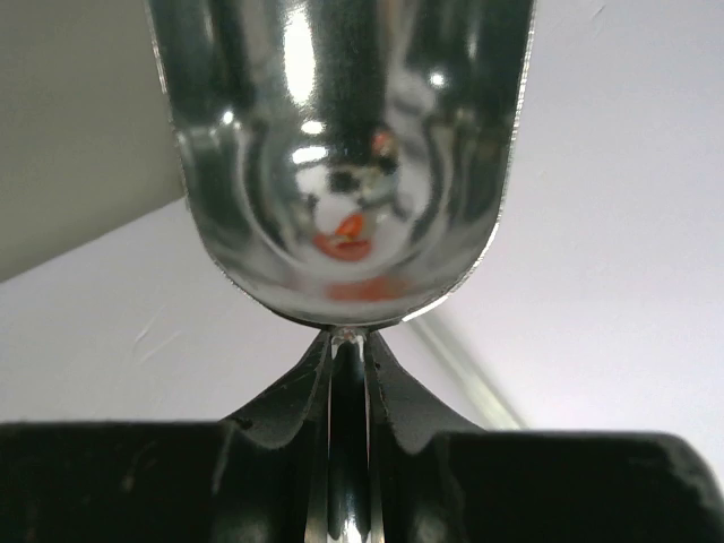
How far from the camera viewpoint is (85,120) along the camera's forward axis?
1.072ft

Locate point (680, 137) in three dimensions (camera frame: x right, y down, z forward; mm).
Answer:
(273, -118, 375)

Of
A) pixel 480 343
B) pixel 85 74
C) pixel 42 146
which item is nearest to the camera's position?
pixel 85 74

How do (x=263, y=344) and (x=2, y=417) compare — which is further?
(x=263, y=344)

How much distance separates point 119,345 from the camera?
0.495m

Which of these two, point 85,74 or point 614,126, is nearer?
point 85,74

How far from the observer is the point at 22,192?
34.4 cm

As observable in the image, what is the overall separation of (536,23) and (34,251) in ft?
1.710

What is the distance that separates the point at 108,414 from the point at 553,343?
1.758ft

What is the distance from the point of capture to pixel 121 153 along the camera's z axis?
1.280 ft

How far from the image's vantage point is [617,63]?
1.235 ft

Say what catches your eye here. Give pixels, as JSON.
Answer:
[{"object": "shiny metal scoop", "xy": [339, 147]}]

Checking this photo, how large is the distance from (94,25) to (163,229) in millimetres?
323

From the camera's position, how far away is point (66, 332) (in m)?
0.475

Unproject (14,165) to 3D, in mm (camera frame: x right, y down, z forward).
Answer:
(-250, -79, 315)

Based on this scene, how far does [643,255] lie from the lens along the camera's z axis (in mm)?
445

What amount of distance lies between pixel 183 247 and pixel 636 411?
2.002 ft

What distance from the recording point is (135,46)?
0.300 metres
